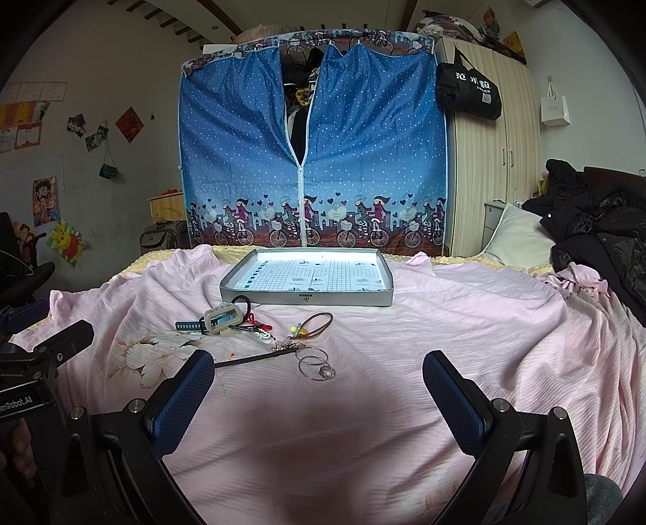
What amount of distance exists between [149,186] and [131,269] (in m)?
2.151

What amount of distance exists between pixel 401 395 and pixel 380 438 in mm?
63

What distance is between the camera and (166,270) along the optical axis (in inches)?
22.32

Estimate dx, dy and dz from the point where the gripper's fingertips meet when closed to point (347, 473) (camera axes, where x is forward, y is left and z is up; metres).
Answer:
(0.032, -0.023, -0.125)

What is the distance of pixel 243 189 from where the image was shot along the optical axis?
1234 mm

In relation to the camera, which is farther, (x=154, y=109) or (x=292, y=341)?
(x=154, y=109)

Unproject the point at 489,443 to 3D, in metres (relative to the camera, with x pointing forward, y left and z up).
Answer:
(0.047, -0.048, -0.046)

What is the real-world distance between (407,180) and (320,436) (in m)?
1.195

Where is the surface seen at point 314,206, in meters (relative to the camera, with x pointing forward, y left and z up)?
(1.215, 0.024, 0.378)

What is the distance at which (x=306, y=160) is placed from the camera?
1153 mm

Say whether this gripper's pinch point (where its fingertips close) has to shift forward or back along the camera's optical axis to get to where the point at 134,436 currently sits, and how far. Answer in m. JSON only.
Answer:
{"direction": "back", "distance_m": 0.083}

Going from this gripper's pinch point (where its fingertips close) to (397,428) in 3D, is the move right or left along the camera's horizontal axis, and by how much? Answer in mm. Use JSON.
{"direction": "right", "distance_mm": 75}

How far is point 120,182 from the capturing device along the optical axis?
1.712 meters

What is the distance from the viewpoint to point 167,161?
218.8 cm

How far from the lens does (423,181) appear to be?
110.8 centimetres

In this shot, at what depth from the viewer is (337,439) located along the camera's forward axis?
197 mm

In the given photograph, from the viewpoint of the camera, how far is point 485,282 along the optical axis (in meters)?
0.482

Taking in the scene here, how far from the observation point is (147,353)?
261 mm

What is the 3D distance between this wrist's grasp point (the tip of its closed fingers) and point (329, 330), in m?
0.259

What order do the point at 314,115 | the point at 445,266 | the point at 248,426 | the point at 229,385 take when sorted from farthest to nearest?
the point at 314,115, the point at 445,266, the point at 229,385, the point at 248,426

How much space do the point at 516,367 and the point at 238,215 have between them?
4.460 ft

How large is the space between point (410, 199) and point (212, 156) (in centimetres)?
110.1

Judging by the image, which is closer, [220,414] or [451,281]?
[220,414]

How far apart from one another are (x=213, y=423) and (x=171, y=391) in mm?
174

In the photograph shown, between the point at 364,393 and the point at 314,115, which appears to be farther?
the point at 314,115

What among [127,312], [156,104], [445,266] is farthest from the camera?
[156,104]

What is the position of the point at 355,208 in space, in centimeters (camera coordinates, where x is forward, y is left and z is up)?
(119.1, -17.9, 36.3)
